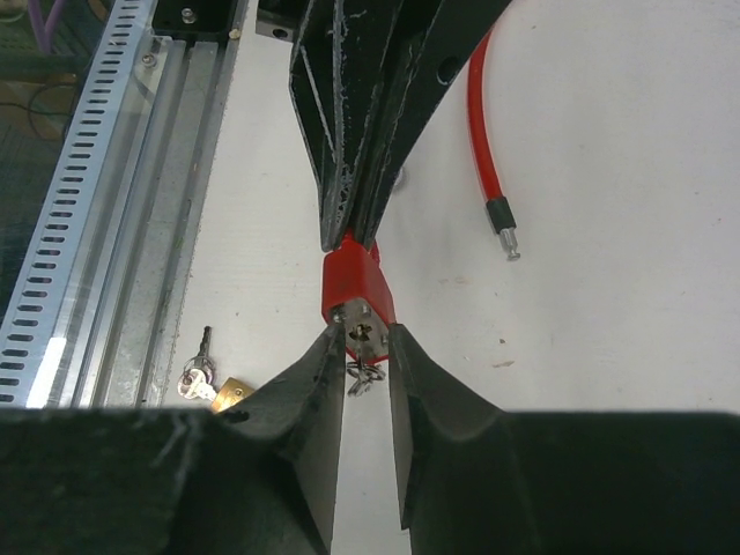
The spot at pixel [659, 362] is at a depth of 31.8 cm.
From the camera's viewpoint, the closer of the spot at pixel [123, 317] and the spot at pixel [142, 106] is the spot at pixel [123, 317].
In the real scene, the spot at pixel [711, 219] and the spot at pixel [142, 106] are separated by 48.2 cm, point to point.
